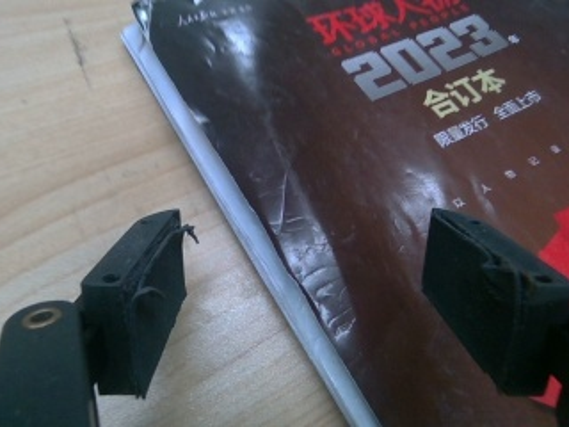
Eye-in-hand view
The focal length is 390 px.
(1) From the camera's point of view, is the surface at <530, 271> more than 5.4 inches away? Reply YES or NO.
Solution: NO
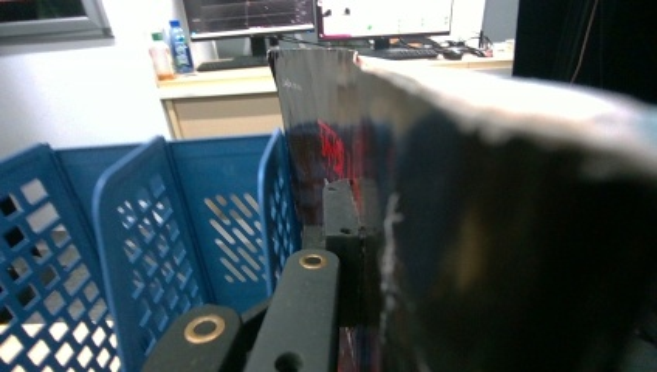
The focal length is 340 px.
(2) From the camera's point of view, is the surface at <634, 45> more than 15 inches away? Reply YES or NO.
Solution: YES
